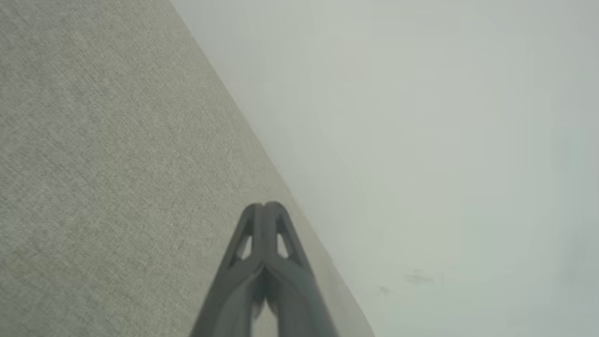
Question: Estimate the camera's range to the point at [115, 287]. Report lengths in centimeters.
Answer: Estimated at 17.5 centimeters.

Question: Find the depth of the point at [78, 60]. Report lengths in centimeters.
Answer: It's 20.6 centimeters away.

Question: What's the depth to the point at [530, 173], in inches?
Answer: About 27.4 inches.

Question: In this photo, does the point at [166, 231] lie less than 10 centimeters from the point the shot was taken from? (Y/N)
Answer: N

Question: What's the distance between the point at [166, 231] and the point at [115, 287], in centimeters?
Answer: About 5.2 centimeters.

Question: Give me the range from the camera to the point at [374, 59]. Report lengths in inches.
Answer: Its depth is about 23.0 inches.

